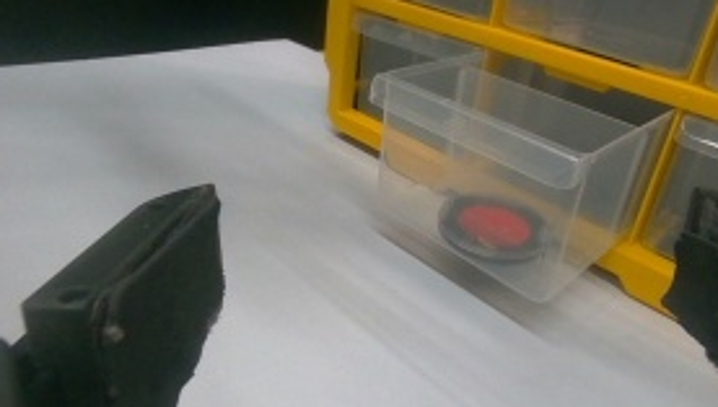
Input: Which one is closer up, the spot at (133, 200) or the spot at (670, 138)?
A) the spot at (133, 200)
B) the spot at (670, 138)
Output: B)
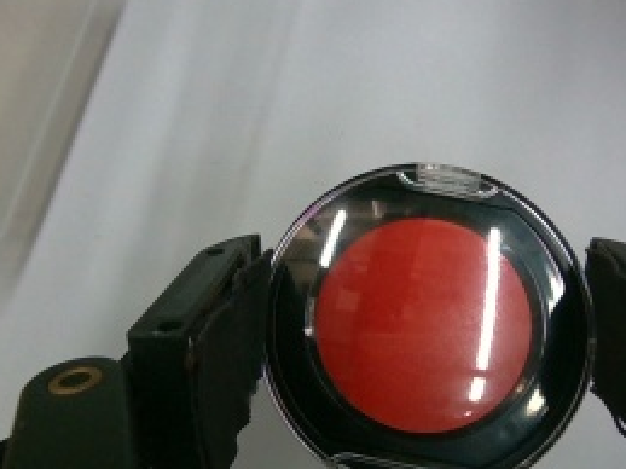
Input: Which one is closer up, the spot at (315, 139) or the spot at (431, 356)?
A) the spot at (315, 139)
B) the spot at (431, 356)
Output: B)
